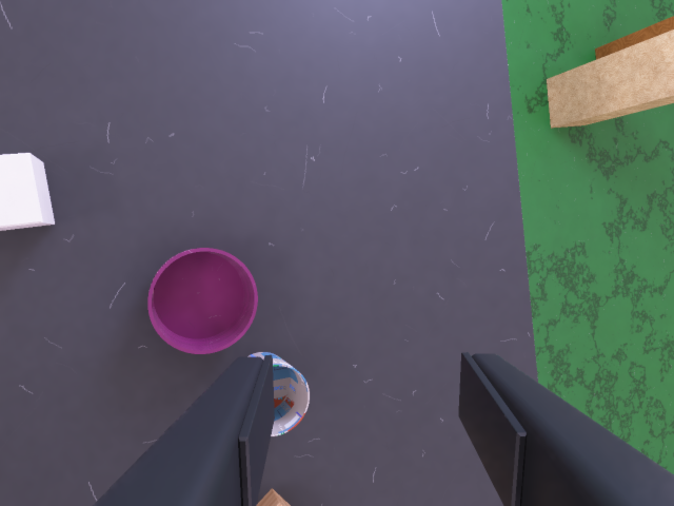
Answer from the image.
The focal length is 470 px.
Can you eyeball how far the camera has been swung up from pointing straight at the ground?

22°

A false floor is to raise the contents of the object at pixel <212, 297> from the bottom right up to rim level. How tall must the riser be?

1.4 inches

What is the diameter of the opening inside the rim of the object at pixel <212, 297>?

3.0 inches

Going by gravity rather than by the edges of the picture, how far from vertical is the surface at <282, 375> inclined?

89°

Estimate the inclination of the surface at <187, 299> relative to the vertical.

90°

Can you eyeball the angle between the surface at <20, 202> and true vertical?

90°

